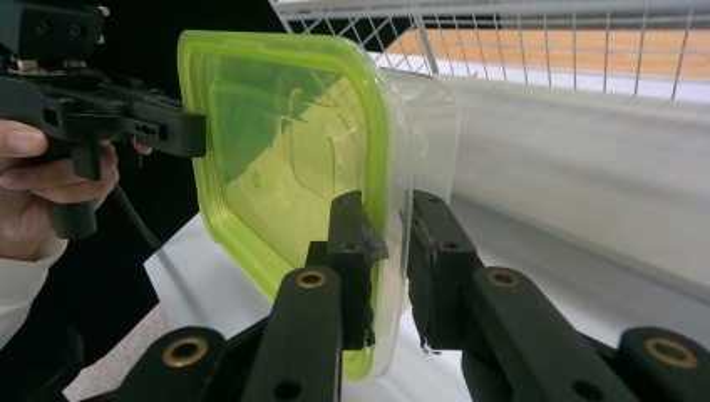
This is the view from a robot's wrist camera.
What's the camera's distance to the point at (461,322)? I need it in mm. 74 millimetres
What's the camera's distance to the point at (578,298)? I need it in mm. 255 millimetres
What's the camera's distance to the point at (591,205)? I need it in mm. 278 millimetres
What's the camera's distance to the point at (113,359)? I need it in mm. 1447 millimetres
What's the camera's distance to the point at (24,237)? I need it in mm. 251 millimetres
